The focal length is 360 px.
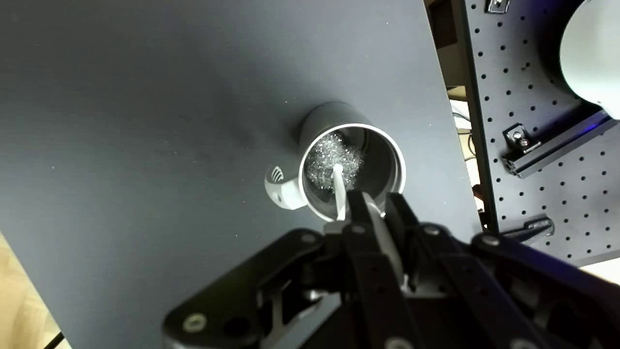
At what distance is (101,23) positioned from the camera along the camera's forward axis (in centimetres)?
46.4

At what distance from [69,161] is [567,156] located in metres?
0.712

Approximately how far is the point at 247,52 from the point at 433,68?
0.823ft

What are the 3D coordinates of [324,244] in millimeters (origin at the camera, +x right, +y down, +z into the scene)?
(4, 23, 121)

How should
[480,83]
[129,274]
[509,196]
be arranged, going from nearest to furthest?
[480,83], [509,196], [129,274]

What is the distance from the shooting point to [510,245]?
118mm

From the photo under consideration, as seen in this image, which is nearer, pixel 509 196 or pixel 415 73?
pixel 415 73

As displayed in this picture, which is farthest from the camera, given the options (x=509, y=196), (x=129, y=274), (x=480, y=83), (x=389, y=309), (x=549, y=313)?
(x=129, y=274)

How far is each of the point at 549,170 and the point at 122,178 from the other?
2.024 ft

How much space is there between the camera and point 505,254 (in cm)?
11.3

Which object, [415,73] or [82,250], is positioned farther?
[82,250]

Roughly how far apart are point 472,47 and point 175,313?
49.8 cm

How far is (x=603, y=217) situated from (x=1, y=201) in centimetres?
89.4

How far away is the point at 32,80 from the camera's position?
48.2 cm

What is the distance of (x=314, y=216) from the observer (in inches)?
20.98

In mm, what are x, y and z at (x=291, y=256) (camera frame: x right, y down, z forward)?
(-6, 25, 109)

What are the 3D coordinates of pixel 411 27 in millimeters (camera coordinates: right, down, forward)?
(131, -194, 466)

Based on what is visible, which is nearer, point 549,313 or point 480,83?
point 549,313

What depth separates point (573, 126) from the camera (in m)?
0.468

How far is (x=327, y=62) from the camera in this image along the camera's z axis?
0.476 m

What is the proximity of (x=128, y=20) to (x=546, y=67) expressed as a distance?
1.825ft

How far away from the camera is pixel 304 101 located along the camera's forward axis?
1.605 feet

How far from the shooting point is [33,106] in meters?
0.491
